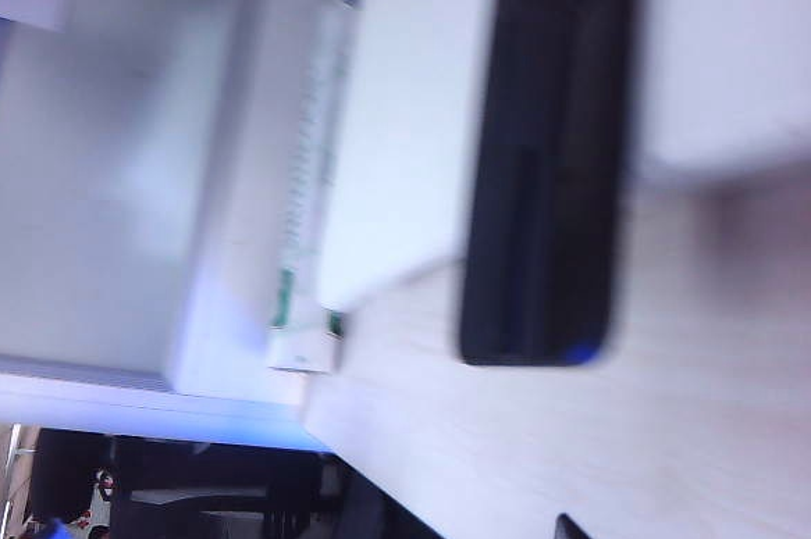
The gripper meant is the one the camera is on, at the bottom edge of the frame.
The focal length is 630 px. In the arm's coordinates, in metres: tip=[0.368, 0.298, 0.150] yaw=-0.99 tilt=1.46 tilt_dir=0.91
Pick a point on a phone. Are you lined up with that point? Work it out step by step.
Phone: pixel (547, 153)
Spot straight below the gripper: right of the image
Error right in the image: about -0.009 m
Error up in the image: about 0.122 m
Image right, in the arm's axes = (cos(yaw), sin(yaw)) = (cos(-0.99), sin(-0.99)) = (0.549, -0.836)
Image up, in the arm's axes = (-sin(yaw), cos(yaw)) = (0.836, 0.549)
Move = error right * image right + error up * image up = -0.009 * (0.549, -0.836) + 0.122 * (0.836, 0.549) = (0.097, 0.075) m
Target = tip + move = (0.368, 0.298) + (0.097, 0.075) = (0.465, 0.373) m
Distance to move = sqrt(0.097^2 + 0.075^2) = 0.123 m
Lined up (within 0.02 m)? 0.123 >= 0.02, so no
